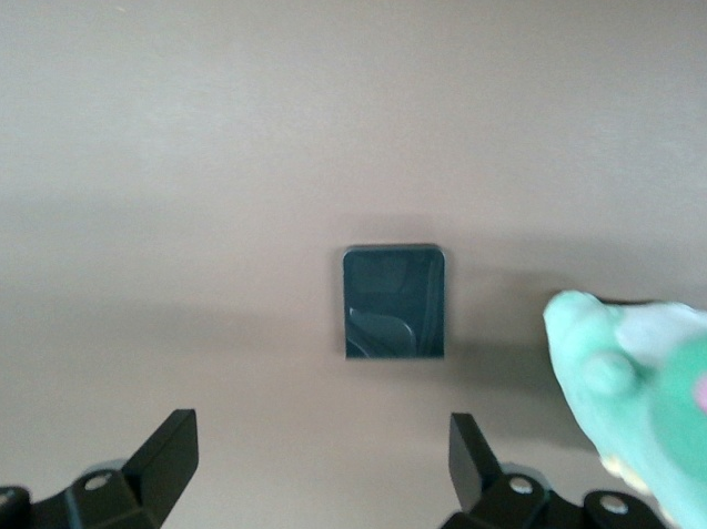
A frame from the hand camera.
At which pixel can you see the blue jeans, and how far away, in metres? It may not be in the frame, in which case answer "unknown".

unknown

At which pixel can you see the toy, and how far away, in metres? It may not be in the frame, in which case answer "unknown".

(642, 398), 0.210 m

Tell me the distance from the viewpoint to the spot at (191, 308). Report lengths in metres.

0.332 m.

